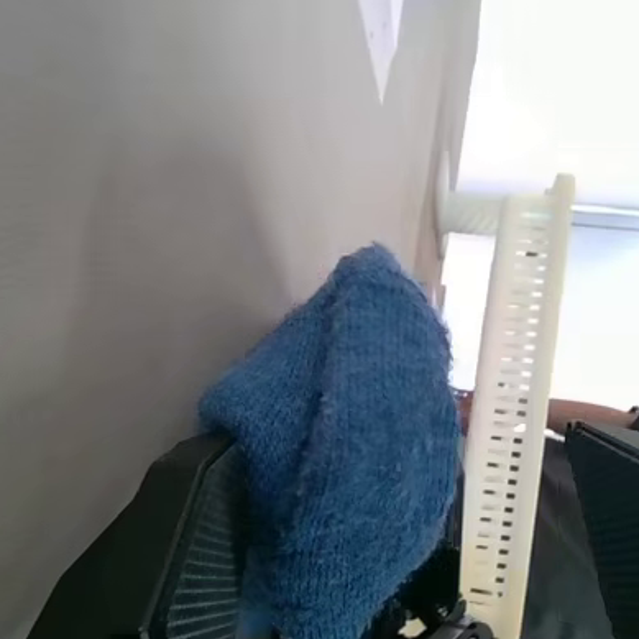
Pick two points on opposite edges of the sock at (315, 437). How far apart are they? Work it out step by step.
True size ~ 4.4 cm
Edges: (240, 360), (429, 554)
Apparent size = sqrt((429 - 240)**2 + (554 - 360)**2) = 271 px
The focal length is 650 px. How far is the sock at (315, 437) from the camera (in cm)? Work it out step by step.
Depth = focal length * true size / apparent size = 650 * 4.4 / 271 = 10.6 cm
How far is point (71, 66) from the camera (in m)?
0.07
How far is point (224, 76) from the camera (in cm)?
10.4
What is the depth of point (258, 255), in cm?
12.6
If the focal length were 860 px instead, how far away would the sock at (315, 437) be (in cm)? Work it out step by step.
Depth = focal length * true size / apparent size = 860 * 4.4 / 271 = 14.0 cm
